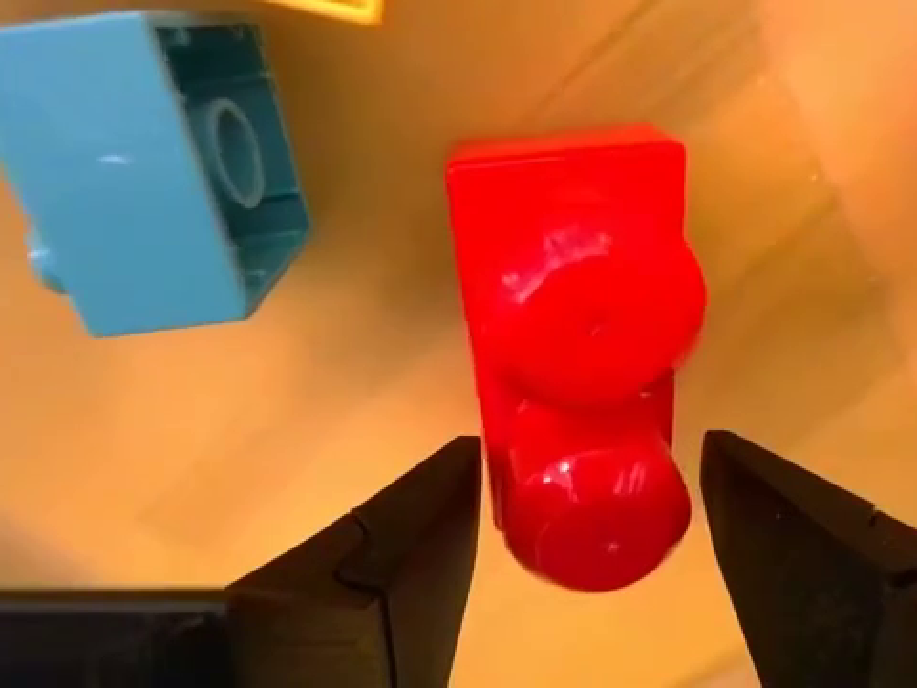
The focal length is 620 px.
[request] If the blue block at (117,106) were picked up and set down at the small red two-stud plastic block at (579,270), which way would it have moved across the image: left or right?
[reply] right
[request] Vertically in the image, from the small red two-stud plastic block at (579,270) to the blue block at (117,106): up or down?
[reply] up
